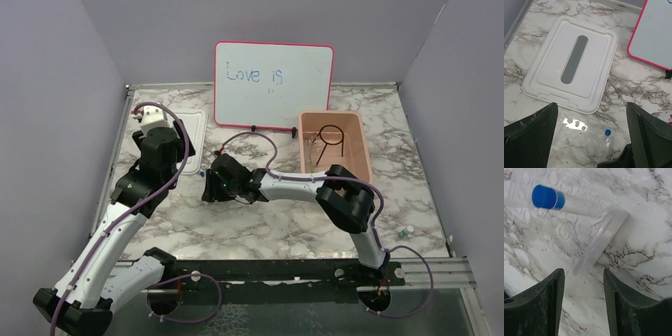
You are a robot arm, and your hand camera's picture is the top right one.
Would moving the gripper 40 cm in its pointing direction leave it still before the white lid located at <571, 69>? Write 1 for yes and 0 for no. 0
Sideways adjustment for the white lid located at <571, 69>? 74 mm to the left, more or less.
